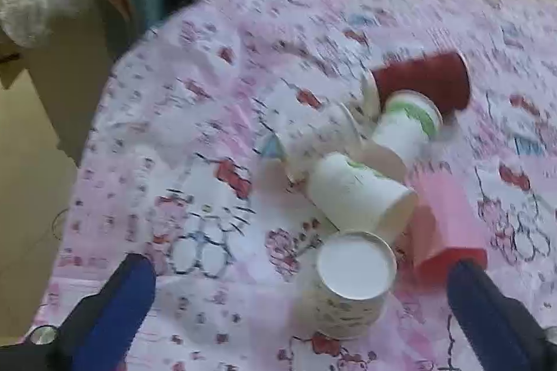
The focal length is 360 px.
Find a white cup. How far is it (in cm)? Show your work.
Pixel: (360, 195)
Opposite edges: (310, 176), (406, 225)
Span in pixels = √((406 − 310)² + (225 − 176)²) = 108 px
True span ≈ 9.3 cm
Distance = focal length × true span / span in pixels = 360 × 9.3 / 108 = 31.0 cm
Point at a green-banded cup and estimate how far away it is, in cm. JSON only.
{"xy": [407, 127], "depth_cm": 35.6}
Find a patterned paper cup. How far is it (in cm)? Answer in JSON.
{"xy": [348, 289], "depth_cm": 21.8}
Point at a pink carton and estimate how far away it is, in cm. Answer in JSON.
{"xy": [448, 227], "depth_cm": 27.2}
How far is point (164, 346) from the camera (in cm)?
23.1
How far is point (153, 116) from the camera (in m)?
0.406
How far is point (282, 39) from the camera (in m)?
0.550
